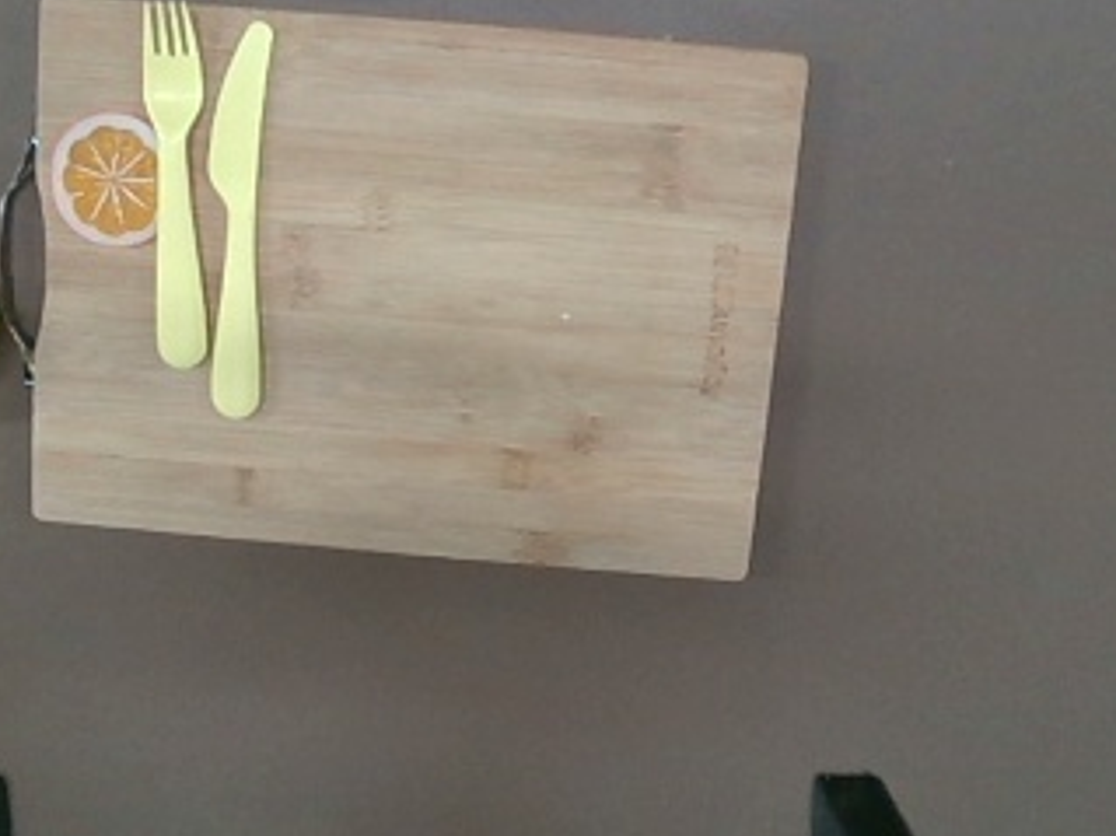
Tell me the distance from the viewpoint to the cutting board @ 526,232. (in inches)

Estimated at 23.2 in.

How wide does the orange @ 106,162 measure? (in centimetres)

The orange @ 106,162: about 4.5 cm.

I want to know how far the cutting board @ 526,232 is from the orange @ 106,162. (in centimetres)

roughly 18.4 cm

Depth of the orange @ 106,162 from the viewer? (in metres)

The orange @ 106,162 sits about 0.585 m away.

